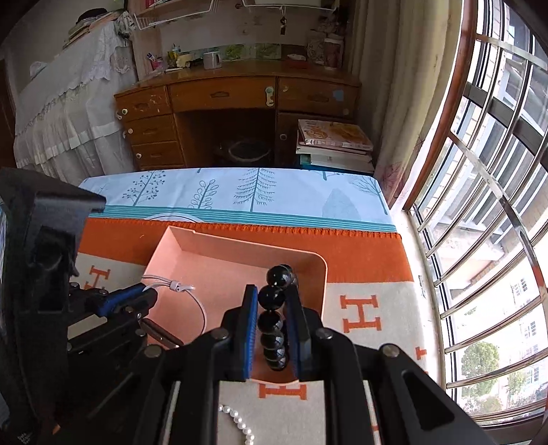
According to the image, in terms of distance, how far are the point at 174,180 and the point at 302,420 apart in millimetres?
402

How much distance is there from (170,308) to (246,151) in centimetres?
112.0

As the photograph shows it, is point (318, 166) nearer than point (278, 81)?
Yes

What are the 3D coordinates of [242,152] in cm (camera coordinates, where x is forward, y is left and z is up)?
(120.0, 17.5, 39.7)

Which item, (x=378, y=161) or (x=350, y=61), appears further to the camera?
(x=350, y=61)

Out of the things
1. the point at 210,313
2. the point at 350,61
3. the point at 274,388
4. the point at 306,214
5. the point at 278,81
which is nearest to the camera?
the point at 274,388

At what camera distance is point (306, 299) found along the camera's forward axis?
0.22 m

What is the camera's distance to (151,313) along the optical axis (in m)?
0.20

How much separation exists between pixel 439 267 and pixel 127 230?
0.86m

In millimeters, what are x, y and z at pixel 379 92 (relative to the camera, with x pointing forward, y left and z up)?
(641, -390, 483)

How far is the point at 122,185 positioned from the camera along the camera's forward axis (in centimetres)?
36.4

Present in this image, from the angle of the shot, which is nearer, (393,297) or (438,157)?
(393,297)

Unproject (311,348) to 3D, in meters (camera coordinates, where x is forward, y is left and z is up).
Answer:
(0.069, -0.014, -0.045)

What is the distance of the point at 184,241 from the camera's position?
0.24 m

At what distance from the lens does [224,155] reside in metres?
1.19

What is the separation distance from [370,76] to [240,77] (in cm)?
53.4

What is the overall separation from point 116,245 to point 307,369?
32.5cm

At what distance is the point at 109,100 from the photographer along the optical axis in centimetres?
82.9

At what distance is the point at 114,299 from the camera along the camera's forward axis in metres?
0.13

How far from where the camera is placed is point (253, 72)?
0.75 metres

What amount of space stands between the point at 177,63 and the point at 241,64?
1.429ft

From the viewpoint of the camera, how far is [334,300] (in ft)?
0.75

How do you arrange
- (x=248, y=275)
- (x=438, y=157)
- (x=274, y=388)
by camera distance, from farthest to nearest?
1. (x=438, y=157)
2. (x=248, y=275)
3. (x=274, y=388)
